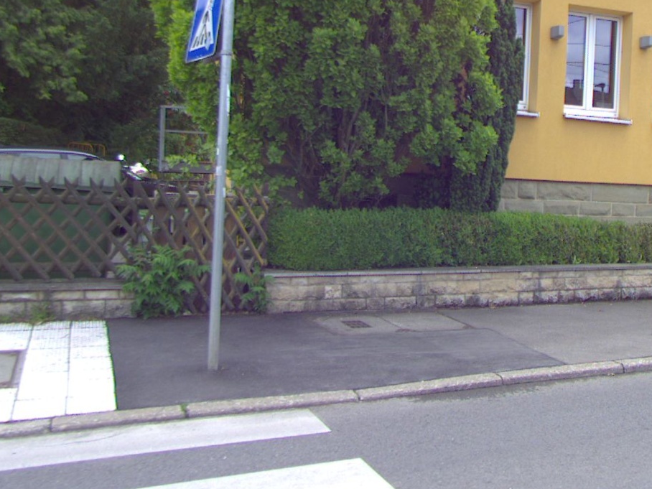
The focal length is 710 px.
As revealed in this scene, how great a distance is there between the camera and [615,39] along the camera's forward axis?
10.5m

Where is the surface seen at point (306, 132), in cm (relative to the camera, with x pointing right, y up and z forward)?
(-20, 119, 786)

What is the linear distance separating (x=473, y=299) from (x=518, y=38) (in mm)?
3357

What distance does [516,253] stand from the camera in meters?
8.96

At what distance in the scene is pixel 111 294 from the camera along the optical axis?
7.04 meters

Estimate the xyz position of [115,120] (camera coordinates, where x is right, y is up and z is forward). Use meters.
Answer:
(-7.18, 4.14, 25.36)

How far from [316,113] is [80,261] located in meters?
2.69

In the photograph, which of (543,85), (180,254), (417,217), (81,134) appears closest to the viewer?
(180,254)

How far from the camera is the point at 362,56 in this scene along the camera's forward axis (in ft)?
23.3

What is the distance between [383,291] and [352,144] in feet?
5.38

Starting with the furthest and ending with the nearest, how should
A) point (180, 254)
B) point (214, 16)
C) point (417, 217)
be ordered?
point (417, 217)
point (180, 254)
point (214, 16)

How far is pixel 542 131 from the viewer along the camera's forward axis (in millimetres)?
10073

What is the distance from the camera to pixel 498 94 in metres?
8.64

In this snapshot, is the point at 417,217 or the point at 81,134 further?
the point at 81,134

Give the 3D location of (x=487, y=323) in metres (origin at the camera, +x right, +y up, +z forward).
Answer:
(1.68, -0.79, 7.23)

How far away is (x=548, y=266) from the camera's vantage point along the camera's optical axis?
8.76 metres

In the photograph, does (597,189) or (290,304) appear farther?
(597,189)

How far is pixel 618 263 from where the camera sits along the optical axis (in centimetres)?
921

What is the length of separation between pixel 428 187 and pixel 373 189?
39.1 inches

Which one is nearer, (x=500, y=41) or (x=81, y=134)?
(x=500, y=41)

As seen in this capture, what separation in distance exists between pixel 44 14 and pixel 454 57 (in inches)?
645

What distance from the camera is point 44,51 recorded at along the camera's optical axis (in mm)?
19903

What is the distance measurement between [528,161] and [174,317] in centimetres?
567
